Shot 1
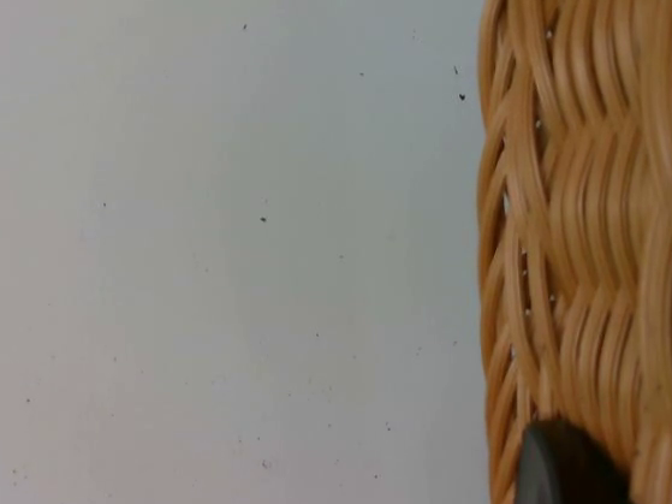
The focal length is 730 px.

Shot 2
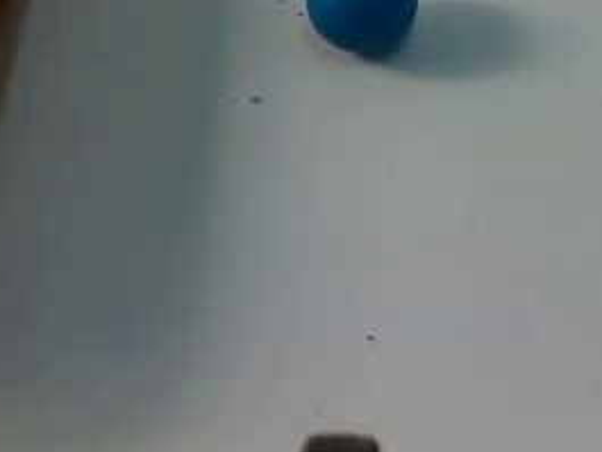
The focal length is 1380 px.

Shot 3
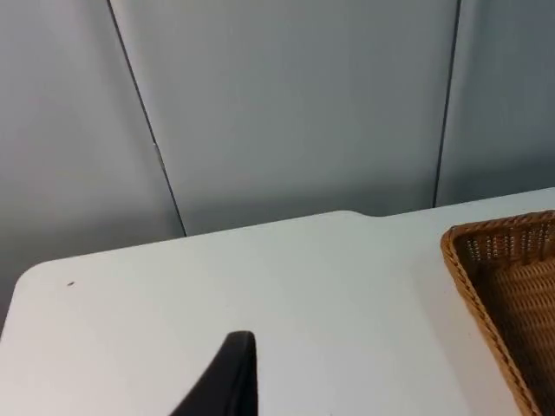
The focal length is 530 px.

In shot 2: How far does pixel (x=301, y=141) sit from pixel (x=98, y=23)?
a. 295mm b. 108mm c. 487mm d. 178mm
b. 108mm
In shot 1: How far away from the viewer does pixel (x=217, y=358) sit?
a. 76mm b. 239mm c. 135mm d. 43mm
b. 239mm
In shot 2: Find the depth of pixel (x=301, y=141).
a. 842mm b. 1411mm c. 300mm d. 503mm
d. 503mm
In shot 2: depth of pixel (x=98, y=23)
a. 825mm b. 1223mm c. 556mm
c. 556mm
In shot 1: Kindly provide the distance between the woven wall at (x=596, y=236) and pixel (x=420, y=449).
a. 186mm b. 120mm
a. 186mm
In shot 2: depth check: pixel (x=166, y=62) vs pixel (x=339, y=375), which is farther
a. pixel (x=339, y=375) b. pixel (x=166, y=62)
b. pixel (x=166, y=62)
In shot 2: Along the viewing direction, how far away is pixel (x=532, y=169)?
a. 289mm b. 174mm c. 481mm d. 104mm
c. 481mm
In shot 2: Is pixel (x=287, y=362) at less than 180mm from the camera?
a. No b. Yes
a. No
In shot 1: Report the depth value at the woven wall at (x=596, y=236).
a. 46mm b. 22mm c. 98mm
c. 98mm
